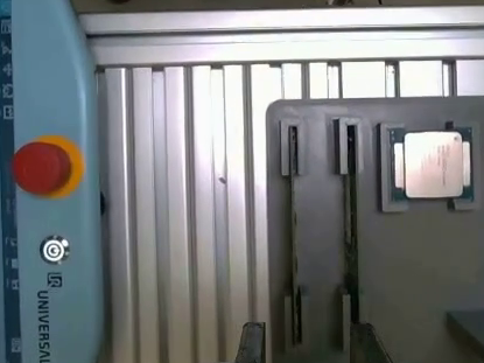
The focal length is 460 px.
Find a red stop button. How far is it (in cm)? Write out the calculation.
Position in the image: (41, 165)
Edges: (41, 142), (41, 194)
Span in the image = 194 - 142 = 52 px
Real span ≈ 2.8 cm
Distance from the camera = focal length × real span / span in the image = 460 × 2.8 / 52 = 24.8 cm
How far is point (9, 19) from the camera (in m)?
0.273
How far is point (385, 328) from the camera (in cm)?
30.7
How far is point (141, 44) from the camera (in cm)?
31.4
